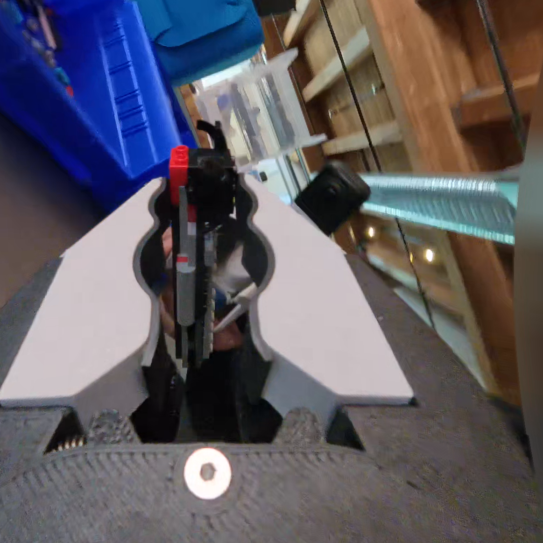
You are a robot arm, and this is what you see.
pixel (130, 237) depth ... 9.4 centimetres
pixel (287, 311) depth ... 8.2 centimetres
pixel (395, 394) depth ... 7.2 centimetres
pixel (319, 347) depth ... 7.7 centimetres
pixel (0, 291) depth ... 17.8 centimetres
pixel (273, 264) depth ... 9.4 centimetres
